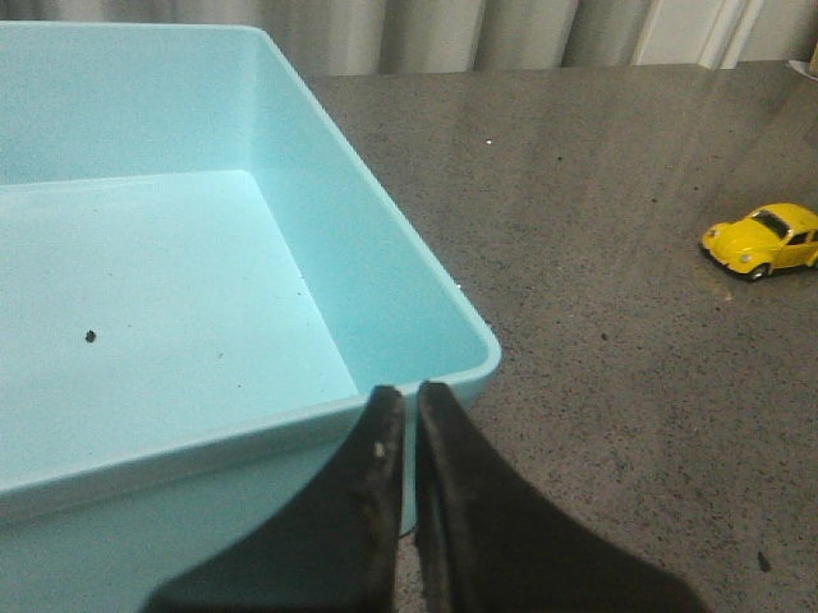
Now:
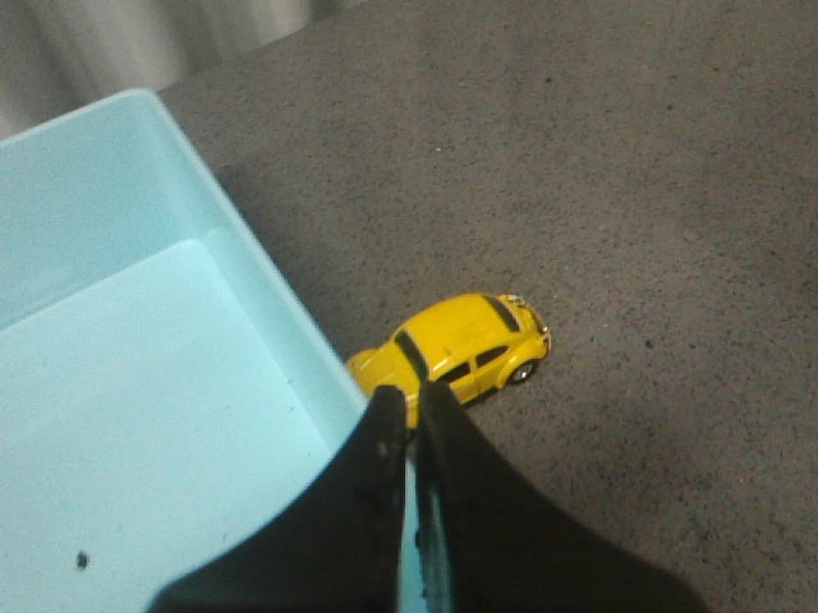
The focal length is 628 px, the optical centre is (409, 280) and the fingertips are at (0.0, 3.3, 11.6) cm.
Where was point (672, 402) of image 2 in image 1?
[615, 377]
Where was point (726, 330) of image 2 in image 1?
[669, 345]
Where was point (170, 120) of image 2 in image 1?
[281, 56]
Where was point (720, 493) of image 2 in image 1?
[641, 443]
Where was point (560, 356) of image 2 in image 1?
[529, 325]
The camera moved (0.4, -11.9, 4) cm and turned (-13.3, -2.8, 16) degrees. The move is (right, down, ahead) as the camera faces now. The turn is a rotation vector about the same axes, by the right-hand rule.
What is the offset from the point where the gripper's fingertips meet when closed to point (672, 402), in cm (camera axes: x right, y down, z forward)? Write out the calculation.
In image 1: (615, 377)
Lens distortion: small
With the camera's turn undone = (615, 377) rotated by (13.3, 2.8, -16) degrees = (649, 167)
Parallax in y = 167 - 402 = -235 px
Pixels from centre = 167 - 280 = -113 px
Depth = (focal length * move down - pixels from centre * move ahead) / parallax = (628 * (-11.9) - (-113) * 4) / (-235) = (-7473.2 - (-452)) / (-235) = -7021.2 / (-235) = 29.9 cm
Right of the camera = (x - centre x) * depth / focal length = (672 - 409) * 29.9 / 628 = 12.5 cm
Down from the camera = (y - centre y) * depth / focal length = (402 - 280) * 29.9 / 628 = 5.8 cm
Offset = (right, down, depth) - fingertips = (12.5, 5.8, 29.9) - (0.0, 3.3, 11.6) = (12.5, 2.5, 18.3) cm
Between the fingers? no
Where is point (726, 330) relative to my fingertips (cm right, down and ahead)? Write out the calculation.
In image 1: (669, 345)
Lens distortion: small
With the camera's turn undone = (669, 345) rotated by (13.3, 2.8, -16) degrees = (698, 118)
Parallax in y = 118 - 330 = -212 px
Pixels from centre = 118 - 280 = -162 px
Depth = (focal length * move down - pixels from centre * move ahead) / parallax = (628 * (-11.9) - (-162) * 4) / (-212) = (-7473.2 - (-648)) / (-212) = -6825.2 / (-212) = 32.2 cm
Right of the camera ~ 16.1 cm
Down from the camera ~ 2.5 cm
Offset = (right, down, depth) - fingertips = (16.1, 2.5, 32.2) - (0.0, 3.3, 11.6) = (16.1, -0.8, 20.6) cm
Between the fingers? no
